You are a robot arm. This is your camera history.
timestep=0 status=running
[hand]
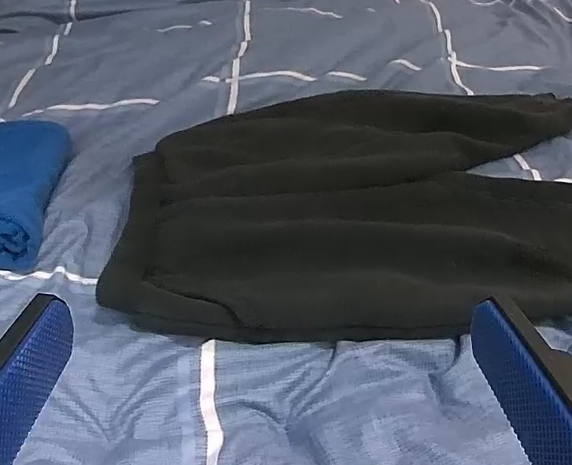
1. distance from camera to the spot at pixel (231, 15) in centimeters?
77.4
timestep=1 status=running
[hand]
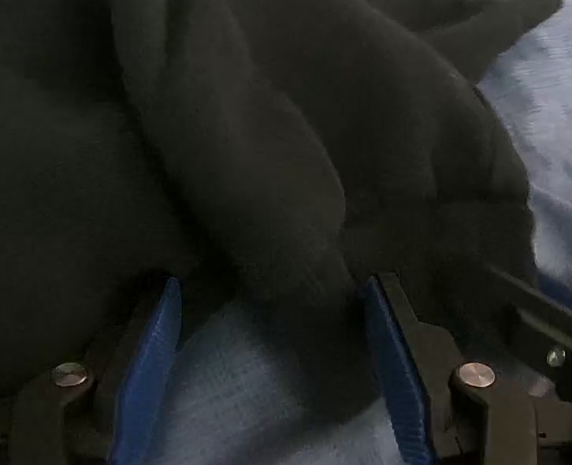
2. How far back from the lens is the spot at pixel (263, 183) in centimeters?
10.8
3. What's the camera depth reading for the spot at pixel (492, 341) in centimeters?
12.5
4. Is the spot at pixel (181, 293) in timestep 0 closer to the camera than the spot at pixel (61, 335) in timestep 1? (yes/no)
no
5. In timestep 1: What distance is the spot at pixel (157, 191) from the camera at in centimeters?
10.9
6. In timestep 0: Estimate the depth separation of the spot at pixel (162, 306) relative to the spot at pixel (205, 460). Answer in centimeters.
8.0
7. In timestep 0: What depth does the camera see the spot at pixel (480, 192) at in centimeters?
40.0
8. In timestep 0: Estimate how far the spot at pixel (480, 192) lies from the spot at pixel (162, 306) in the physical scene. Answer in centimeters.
27.8
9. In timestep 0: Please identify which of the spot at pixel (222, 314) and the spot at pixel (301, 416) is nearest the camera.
spot at pixel (301, 416)
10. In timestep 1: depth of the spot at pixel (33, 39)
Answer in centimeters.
10.5
